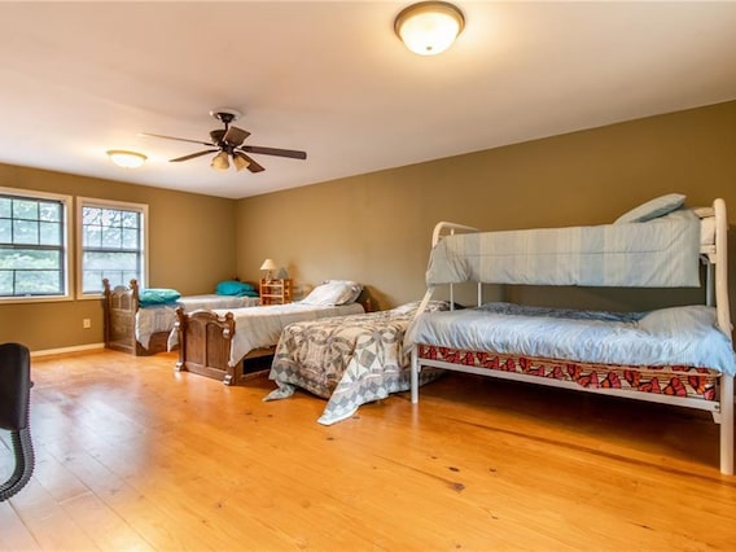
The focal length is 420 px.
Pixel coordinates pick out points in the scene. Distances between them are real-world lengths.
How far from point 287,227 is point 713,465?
5542 millimetres

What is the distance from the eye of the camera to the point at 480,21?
2.13 m

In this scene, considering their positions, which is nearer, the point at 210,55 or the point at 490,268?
the point at 210,55

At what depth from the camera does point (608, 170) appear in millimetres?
3615

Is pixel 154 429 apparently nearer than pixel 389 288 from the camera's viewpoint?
Yes

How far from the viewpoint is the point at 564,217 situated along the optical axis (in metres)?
3.85

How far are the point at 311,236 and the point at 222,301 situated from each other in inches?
61.4

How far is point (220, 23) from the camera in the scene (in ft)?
7.18

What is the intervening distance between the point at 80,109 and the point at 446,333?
10.9ft

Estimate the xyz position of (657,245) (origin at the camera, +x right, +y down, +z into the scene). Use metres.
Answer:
(1.80, -0.19, 2.52)

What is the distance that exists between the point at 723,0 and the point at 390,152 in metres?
2.94

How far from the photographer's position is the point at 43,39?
2366 mm

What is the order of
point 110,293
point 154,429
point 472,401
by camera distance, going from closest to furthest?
point 154,429 → point 472,401 → point 110,293

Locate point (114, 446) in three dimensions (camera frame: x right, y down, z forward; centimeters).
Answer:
(-154, 104, 261)

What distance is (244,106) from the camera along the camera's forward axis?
328 centimetres

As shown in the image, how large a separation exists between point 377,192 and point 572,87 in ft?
9.03

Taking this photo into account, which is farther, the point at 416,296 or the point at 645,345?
the point at 416,296

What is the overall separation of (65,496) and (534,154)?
4286mm

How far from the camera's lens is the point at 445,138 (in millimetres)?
4009

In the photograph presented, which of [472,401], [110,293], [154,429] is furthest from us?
[110,293]

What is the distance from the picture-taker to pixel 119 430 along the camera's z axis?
9.39ft

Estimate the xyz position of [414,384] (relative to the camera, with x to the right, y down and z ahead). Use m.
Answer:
(0.38, 0.88, 3.36)

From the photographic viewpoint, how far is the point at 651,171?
3.40 meters
